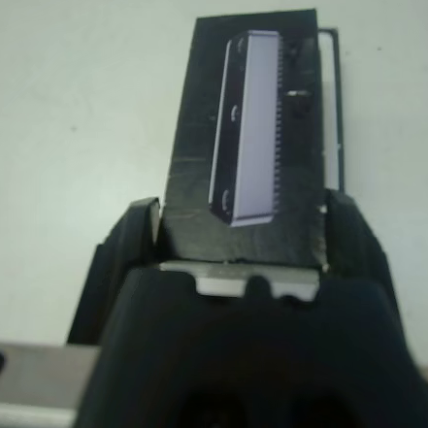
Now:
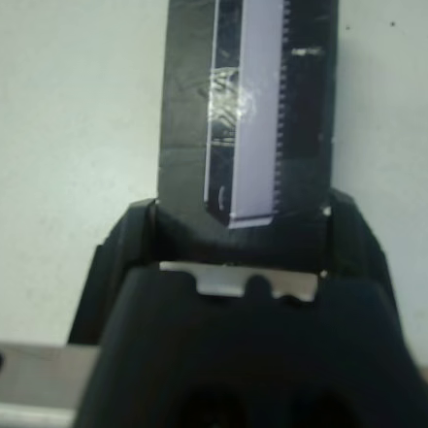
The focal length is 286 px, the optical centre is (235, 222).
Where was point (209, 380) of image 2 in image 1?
on the gripper
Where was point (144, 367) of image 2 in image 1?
on the gripper
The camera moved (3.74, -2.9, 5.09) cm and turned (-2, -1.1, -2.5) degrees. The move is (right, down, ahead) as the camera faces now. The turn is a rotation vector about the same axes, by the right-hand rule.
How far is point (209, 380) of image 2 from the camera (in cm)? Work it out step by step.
Same point in image 1: it moves with the camera, so can't triangulate
Depth by eye ≈ 4.2 cm
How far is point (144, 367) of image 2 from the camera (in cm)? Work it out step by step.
Same point in image 1: it moves with the camera, so can't triangulate
Depth by eye ≈ 4.3 cm
